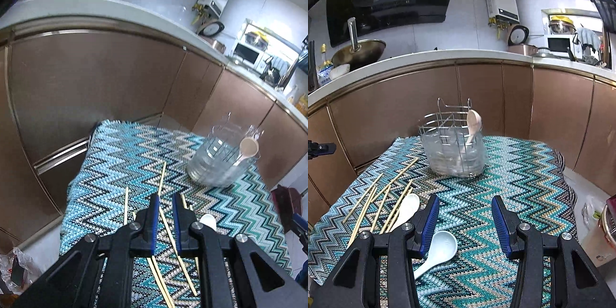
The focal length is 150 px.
- the scattered chopsticks at x=162, y=180 distance to camera: 323 millimeters.
- the spot at pixel x=203, y=169 or the spot at pixel x=88, y=209 in front: The spot at pixel x=88, y=209.
- the spot at pixel x=203, y=169 to the scattered chopsticks at x=162, y=180 dist: 96 millimeters.
- closest to lens, the spot at pixel x=236, y=173 or the spot at pixel x=77, y=135: The spot at pixel x=236, y=173.
- depth of the spot at pixel x=106, y=59: 277 millimeters.
- the spot at pixel x=156, y=175 to the spot at pixel x=236, y=173 straight line: 193 millimeters.
